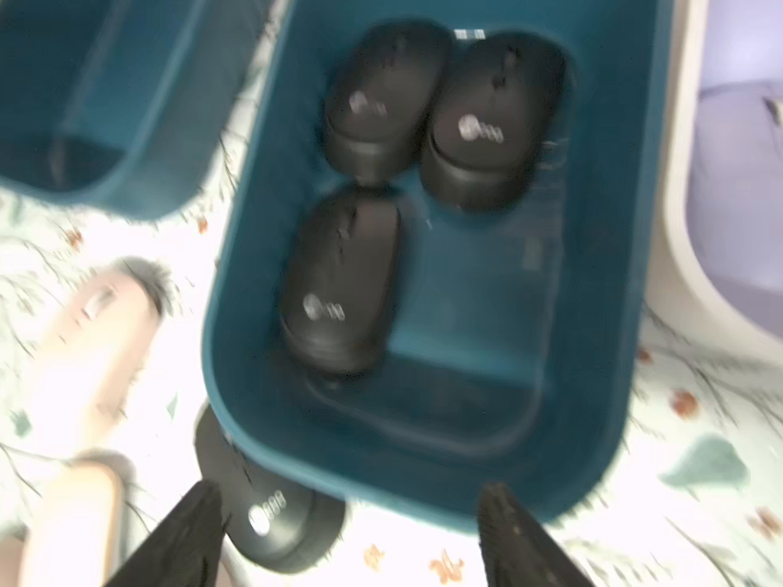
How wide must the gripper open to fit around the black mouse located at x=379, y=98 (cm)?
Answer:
I'd estimate 5.7 centimeters.
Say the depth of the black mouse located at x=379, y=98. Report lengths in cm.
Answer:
It's roughly 22.5 centimeters from the lens.
